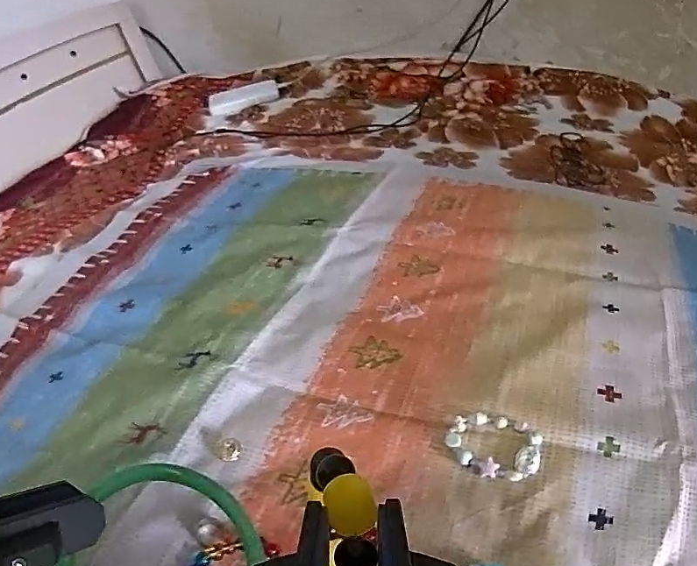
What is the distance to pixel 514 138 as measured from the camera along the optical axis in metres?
0.80

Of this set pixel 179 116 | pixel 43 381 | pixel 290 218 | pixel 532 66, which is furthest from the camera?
pixel 179 116

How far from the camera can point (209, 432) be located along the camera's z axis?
37.6cm

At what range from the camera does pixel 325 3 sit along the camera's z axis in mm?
1020

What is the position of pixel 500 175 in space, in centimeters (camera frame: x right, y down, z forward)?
(20.4, -15.3, 71.3)

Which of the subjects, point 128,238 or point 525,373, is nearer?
point 525,373

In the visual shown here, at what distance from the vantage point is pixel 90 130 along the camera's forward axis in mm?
1038

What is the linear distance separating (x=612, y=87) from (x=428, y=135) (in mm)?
360

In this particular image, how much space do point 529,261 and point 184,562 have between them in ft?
1.39

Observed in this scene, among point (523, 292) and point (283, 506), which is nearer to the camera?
point (283, 506)

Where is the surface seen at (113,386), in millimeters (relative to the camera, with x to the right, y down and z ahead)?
(-204, 82, 429)

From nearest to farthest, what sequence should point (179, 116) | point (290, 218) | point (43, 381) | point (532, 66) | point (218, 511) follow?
point (218, 511) < point (43, 381) < point (290, 218) < point (532, 66) < point (179, 116)

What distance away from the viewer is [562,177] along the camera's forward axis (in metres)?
0.71

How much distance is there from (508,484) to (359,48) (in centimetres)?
96.4

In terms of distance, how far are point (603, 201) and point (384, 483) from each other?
1.657 ft

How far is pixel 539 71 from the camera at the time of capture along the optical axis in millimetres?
910

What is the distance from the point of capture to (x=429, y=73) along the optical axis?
980 mm

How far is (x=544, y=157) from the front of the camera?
0.76 meters

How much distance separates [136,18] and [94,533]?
53.93 inches

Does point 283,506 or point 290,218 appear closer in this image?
point 283,506

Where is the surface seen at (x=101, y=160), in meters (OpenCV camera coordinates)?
(-0.450, -0.243, 0.909)

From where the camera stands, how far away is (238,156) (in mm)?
852

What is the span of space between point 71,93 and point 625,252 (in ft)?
3.63
